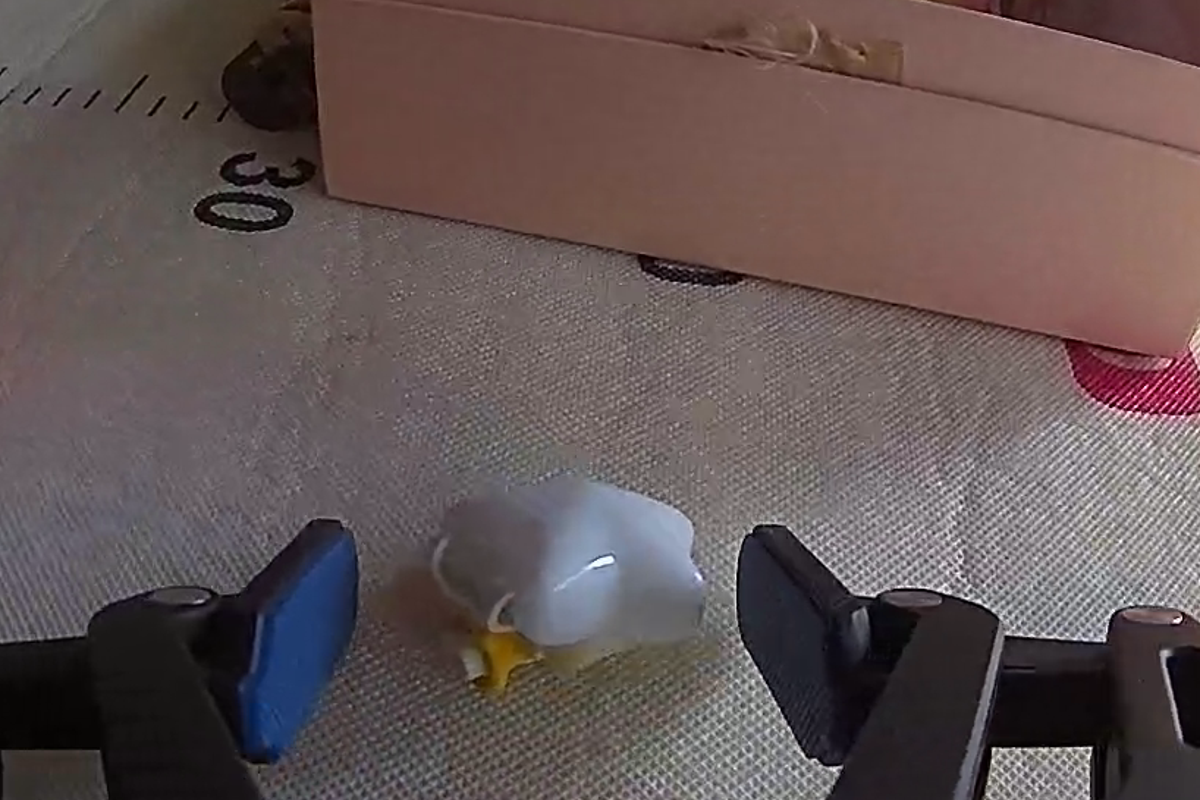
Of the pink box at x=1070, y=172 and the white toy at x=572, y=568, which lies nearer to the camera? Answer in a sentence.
Between the pink box at x=1070, y=172 and the white toy at x=572, y=568, the one that comes first in depth is the white toy.
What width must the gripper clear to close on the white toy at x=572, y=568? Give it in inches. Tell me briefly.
Measured across, the white toy at x=572, y=568 comes to 1.4 in.
